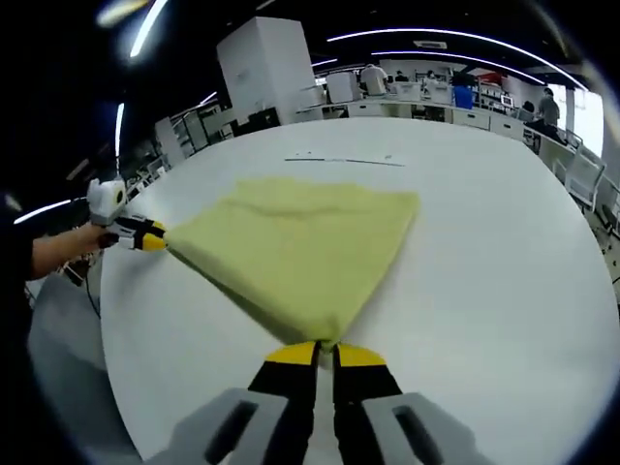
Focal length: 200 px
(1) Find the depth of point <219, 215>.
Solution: ~12.3 inches.
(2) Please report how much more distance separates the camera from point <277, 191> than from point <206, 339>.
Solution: ~6.9 inches.
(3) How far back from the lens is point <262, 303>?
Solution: ~6.5 inches.
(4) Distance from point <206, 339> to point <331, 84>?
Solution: ~102.0 inches.
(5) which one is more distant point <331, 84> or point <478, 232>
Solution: Point <331, 84>.
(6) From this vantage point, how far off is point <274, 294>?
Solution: ~6.3 inches.
